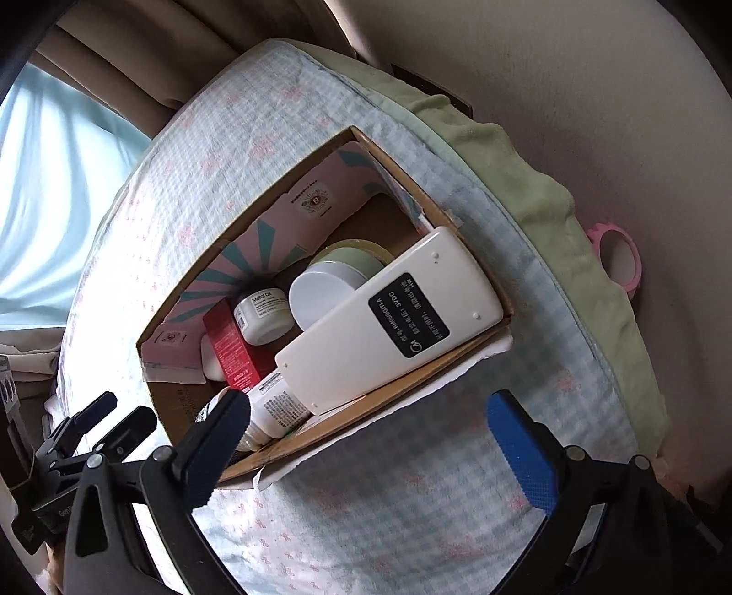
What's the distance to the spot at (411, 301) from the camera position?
14.0 centimetres
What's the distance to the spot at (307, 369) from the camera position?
18.6 centimetres
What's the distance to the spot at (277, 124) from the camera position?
31.3 centimetres
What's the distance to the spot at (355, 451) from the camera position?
24.9 centimetres
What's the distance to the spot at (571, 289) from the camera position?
20.3 centimetres
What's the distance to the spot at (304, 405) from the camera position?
21.3 centimetres
